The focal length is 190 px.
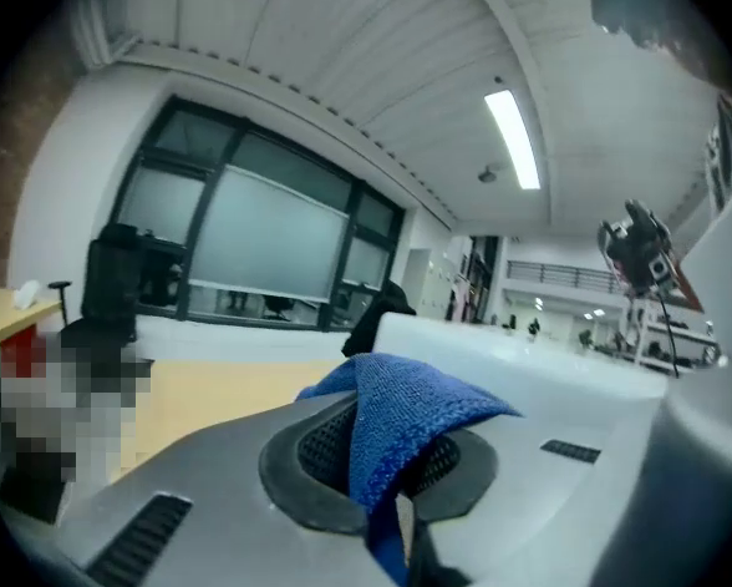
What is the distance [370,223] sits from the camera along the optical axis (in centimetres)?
291.0

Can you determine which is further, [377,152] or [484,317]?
[484,317]

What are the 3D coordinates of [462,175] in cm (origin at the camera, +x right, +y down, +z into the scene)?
(134.8, -168.5, 222.9)

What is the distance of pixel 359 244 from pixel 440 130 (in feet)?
6.014

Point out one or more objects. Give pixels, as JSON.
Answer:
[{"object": "microwave", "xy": [532, 365]}, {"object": "cloth", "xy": [402, 411]}]

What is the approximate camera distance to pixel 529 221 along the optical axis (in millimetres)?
2540

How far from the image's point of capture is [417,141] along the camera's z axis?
1877mm

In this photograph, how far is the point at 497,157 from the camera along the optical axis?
5.458 feet

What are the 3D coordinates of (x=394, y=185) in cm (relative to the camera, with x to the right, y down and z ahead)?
(39.9, -158.6, 251.5)

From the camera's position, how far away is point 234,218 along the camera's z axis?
1722 mm

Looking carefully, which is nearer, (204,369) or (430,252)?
(204,369)

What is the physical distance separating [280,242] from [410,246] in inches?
76.08

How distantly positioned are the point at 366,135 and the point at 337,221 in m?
1.186

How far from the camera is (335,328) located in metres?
2.768

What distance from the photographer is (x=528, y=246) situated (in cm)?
670.3

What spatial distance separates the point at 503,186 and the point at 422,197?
4.156 feet

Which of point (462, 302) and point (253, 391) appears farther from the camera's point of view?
point (462, 302)

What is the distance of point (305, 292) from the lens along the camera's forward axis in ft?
7.805
